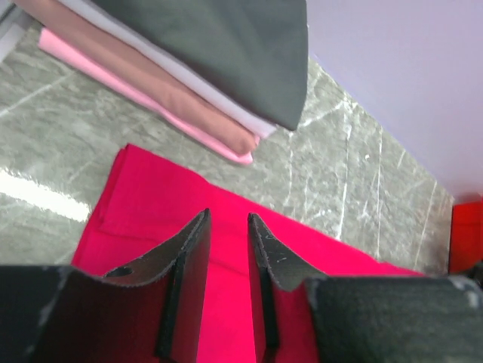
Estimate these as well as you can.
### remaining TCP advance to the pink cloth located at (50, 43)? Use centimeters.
18.4 centimetres.

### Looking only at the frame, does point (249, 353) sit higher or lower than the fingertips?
Lower.

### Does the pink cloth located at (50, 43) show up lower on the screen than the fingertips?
No.

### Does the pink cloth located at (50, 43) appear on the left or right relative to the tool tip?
Left.

